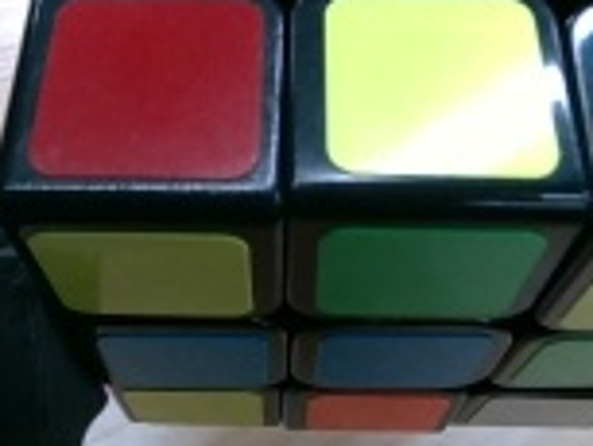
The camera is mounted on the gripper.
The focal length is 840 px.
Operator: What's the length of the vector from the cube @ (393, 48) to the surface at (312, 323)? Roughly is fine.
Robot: 1 inch
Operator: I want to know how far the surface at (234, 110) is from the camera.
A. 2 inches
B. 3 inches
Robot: A.
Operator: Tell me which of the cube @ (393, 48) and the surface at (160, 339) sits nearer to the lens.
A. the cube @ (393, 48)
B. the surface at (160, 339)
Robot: A.
